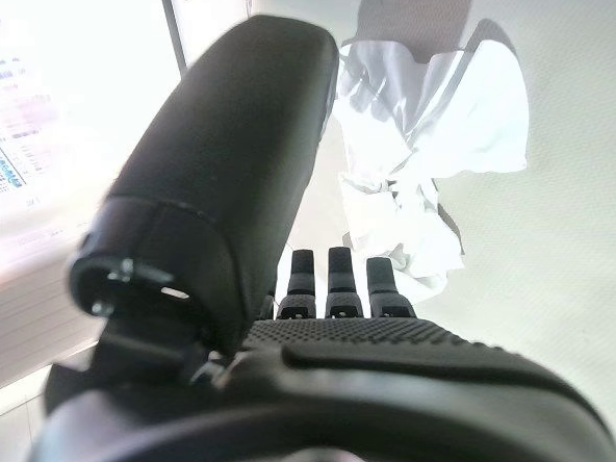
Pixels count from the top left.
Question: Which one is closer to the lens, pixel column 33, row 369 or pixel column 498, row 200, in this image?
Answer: pixel column 498, row 200

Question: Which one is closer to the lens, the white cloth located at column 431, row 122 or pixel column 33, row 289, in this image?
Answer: white cloth located at column 431, row 122

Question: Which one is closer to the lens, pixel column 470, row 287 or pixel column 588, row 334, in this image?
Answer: pixel column 588, row 334

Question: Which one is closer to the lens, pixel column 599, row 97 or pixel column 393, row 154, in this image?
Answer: pixel column 599, row 97

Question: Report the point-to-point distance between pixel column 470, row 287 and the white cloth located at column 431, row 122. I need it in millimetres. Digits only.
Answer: 178

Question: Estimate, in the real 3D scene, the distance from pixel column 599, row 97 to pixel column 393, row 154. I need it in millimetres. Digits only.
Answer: 149

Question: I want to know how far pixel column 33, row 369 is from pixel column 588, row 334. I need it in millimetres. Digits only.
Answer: 2415

